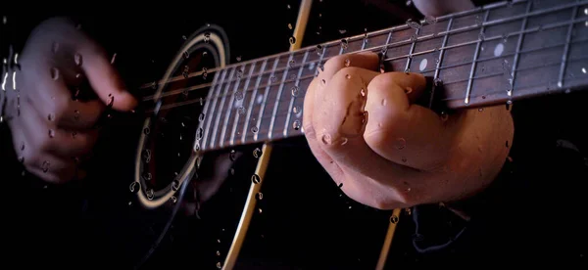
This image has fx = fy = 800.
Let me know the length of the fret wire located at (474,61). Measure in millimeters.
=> close to 50 millimeters
